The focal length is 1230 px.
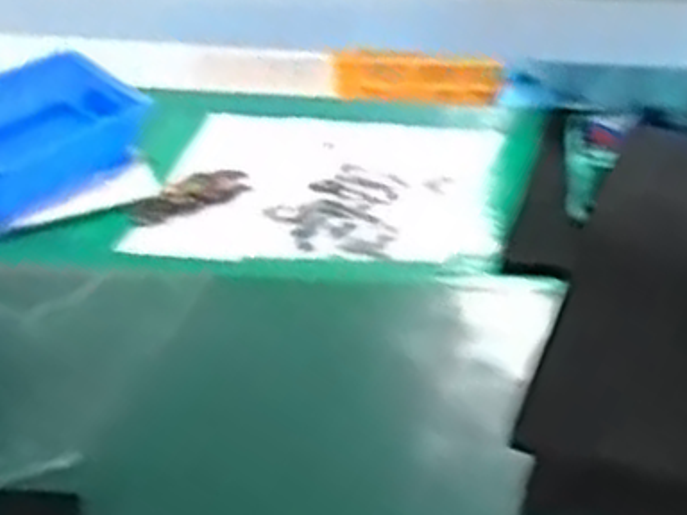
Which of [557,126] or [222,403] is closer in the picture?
[222,403]

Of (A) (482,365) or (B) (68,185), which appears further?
(B) (68,185)

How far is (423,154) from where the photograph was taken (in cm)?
102.7

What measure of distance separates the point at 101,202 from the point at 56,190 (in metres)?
0.032

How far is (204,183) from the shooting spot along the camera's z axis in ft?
3.219

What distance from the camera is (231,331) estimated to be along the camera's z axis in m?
0.810

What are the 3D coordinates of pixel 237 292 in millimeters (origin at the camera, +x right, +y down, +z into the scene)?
(-64, 21, 840)

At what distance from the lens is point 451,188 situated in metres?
0.959

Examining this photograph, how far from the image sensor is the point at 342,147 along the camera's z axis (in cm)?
104.0

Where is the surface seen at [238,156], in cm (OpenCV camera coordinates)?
(-8.0, -8.2, 102.9)

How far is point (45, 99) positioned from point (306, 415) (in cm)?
42.0

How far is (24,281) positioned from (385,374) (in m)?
0.241

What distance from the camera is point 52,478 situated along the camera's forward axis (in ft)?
2.301

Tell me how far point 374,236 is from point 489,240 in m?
0.083

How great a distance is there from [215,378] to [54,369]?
88mm

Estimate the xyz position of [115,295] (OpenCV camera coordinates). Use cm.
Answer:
(-13.7, 2.1, 83.2)

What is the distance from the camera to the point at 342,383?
0.790m

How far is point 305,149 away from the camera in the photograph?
102.9 centimetres

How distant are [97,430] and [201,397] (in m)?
0.060

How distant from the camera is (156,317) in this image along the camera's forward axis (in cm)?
81.2
